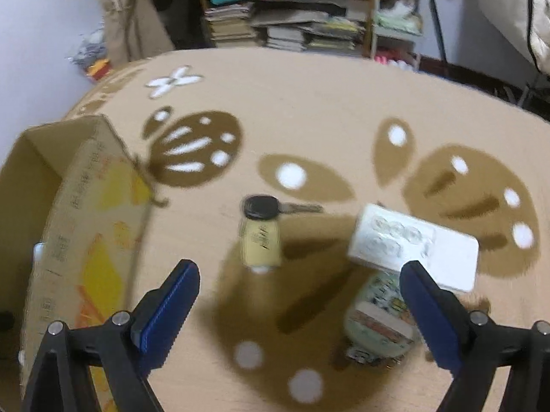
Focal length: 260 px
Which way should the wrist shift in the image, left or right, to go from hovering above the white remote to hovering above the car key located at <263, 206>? left
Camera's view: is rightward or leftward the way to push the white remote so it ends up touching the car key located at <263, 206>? leftward
